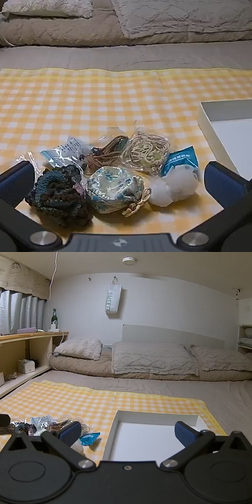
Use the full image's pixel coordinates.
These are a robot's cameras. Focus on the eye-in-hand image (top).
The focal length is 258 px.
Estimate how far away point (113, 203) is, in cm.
30.2
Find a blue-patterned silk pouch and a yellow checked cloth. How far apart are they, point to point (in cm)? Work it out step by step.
Blue-patterned silk pouch: pixel (115, 190), depth ≈ 31.3 cm
Yellow checked cloth: pixel (51, 114), depth ≈ 55.6 cm
Gap in the image plane ≈ 16.8 cm
Depth gap = 55.6 − 31.3 = 24.3 cm
Distance = √(gap in the image plane² + depth gap²) = √(16.8² + 24.3²) = 29.5 cm
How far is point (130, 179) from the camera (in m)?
0.327
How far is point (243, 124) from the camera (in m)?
0.513
